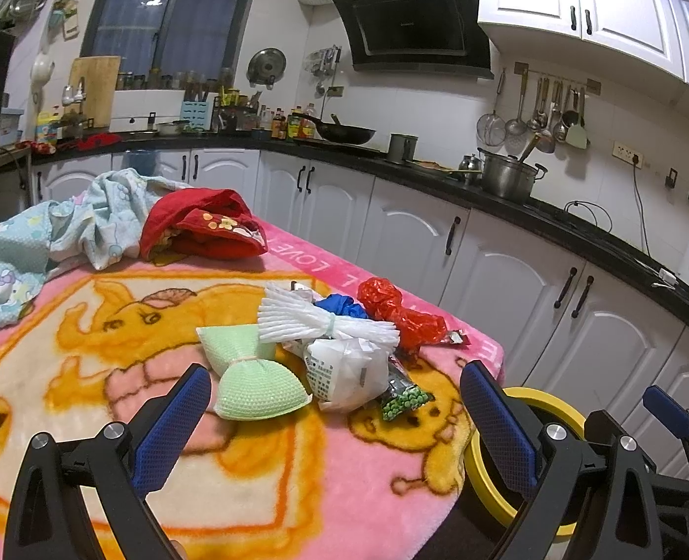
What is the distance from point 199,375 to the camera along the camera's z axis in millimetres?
97

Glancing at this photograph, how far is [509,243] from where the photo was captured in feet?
2.59

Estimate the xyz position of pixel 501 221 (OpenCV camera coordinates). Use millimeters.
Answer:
(460, -172, 793)

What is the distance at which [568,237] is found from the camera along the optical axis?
647 millimetres

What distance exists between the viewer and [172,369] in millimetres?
268

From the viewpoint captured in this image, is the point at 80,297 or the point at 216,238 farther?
the point at 216,238

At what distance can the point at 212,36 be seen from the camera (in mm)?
1491

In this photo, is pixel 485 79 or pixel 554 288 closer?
pixel 554 288

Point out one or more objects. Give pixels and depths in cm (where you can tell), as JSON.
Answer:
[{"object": "red plastic bag", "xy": [401, 312], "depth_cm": 35.2}, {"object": "blue bag", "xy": [342, 305], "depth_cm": 33.5}, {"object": "green foam net", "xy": [252, 381]}, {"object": "pea snack packet", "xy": [401, 396], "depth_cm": 26.4}, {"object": "light blue patterned cloth", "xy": [35, 248]}, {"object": "white plastic bag", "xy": [347, 377], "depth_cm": 24.3}]

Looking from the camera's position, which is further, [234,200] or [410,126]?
[410,126]

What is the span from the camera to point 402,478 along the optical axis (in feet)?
0.71

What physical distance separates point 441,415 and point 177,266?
0.45 metres

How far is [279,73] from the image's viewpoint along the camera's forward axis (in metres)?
1.85

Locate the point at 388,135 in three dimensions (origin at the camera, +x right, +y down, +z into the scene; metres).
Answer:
(0.255, -0.825, 1.590)

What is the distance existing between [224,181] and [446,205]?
1.16 m

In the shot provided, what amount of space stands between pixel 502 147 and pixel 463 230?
65.9 centimetres

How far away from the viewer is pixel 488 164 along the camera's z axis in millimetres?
1032

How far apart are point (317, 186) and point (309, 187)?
52mm
